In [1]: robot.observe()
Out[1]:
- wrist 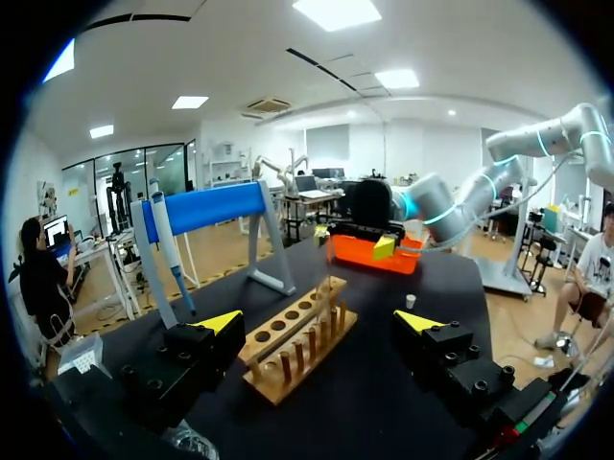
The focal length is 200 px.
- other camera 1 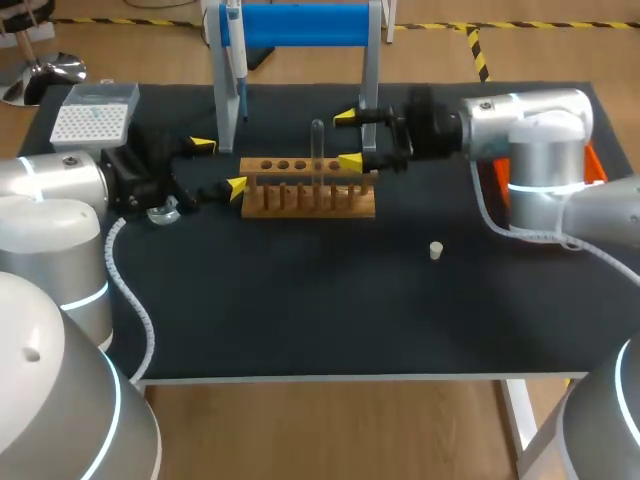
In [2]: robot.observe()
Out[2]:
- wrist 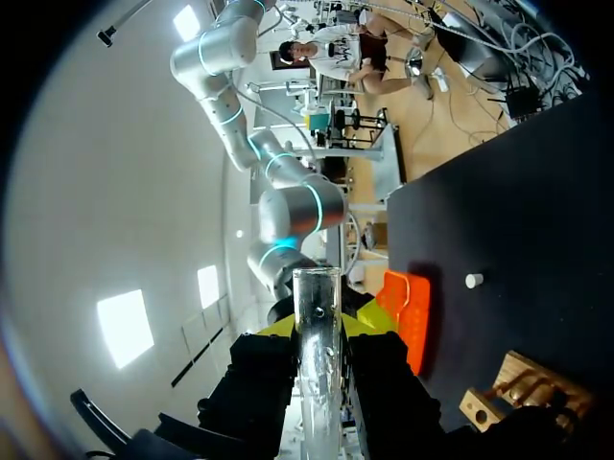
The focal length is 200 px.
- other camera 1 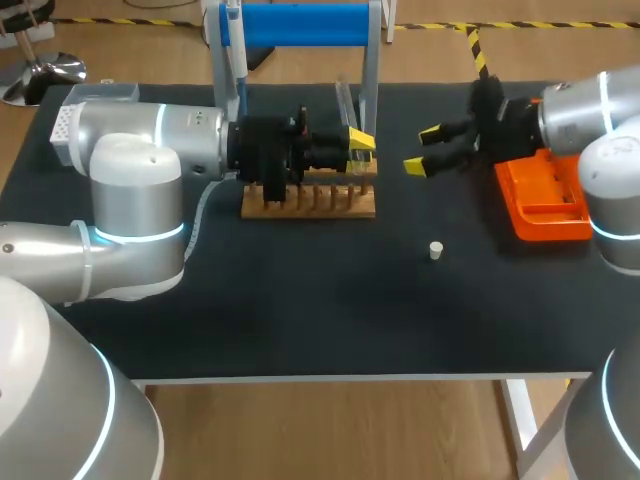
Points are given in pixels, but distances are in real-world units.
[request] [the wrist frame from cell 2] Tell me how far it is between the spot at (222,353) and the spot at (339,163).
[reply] Approx. 470.9cm.
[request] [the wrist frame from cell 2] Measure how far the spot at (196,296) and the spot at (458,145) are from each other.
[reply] Approx. 336.0cm.
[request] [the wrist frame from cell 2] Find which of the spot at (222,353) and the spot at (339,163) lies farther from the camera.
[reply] The spot at (339,163).
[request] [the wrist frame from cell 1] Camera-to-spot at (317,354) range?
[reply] Approx. 29.4cm.
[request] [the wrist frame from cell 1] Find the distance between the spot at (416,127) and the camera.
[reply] Approx. 411.2cm.
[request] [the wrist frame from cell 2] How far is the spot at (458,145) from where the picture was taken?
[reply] Approx. 103.8cm.
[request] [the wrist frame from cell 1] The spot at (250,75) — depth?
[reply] Approx. 213.0cm.
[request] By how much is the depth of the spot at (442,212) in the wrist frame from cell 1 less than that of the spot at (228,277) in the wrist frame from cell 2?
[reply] 315.9cm.
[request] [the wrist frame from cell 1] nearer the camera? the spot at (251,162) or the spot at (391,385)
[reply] The spot at (391,385).
